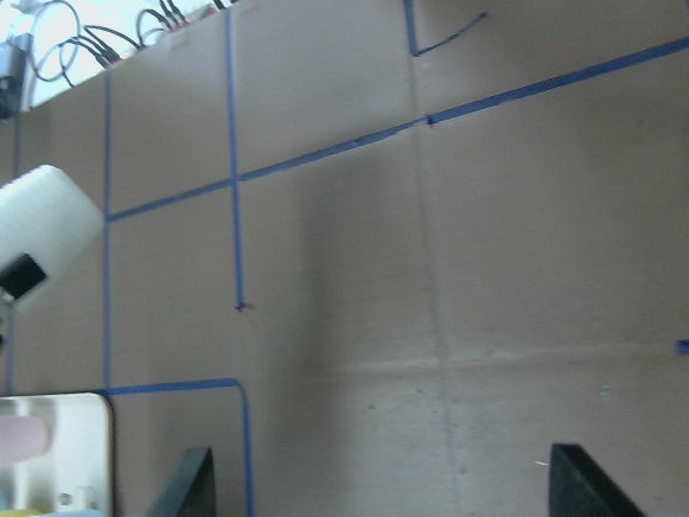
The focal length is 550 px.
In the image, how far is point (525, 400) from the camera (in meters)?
0.470

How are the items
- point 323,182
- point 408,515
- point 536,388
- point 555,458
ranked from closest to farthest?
point 555,458 → point 536,388 → point 408,515 → point 323,182

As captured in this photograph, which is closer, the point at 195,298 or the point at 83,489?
the point at 195,298

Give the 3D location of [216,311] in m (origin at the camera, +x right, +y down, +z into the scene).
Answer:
(-0.154, 0.063, 0.660)

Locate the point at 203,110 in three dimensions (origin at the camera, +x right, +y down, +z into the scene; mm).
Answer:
(-184, -193, 718)

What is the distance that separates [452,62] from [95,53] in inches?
25.67

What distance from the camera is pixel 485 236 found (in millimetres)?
507

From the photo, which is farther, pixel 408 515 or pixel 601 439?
pixel 408 515

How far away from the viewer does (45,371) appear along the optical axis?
817 millimetres

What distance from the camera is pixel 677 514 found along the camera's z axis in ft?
1.329

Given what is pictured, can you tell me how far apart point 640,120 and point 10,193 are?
0.514 m

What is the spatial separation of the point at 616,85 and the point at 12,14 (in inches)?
47.97

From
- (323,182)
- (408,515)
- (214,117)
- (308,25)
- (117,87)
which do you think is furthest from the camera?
(117,87)

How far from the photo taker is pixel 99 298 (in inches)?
30.48

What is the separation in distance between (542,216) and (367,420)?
25.4cm

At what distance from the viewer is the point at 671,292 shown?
1.401ft

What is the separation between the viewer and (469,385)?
496mm

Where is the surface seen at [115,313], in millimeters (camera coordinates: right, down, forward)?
(-314, 76, 753)

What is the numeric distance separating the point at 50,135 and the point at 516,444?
832mm

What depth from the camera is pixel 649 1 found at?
464 millimetres

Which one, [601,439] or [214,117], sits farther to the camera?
[214,117]

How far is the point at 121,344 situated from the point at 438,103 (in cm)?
51.3

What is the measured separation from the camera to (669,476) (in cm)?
41.1
